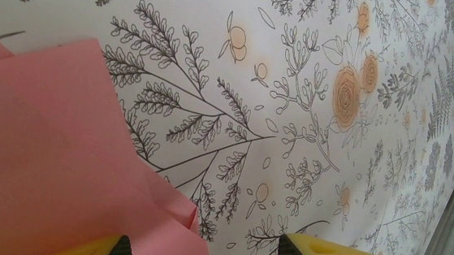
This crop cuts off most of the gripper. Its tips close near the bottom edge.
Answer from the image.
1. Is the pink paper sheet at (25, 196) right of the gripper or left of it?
Left.
